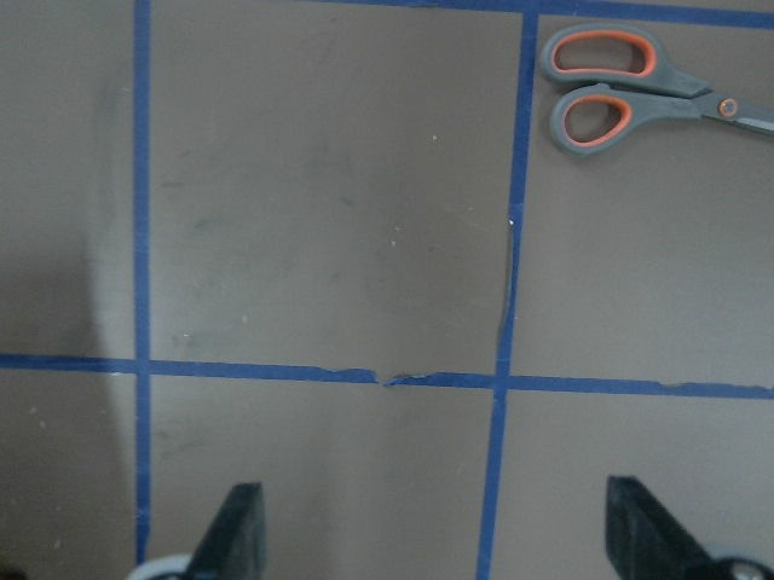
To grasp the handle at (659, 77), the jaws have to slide right.
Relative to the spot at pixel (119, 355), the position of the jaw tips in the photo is lower.
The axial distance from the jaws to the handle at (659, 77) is 20.1 centimeters.
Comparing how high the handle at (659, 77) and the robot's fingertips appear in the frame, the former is higher.
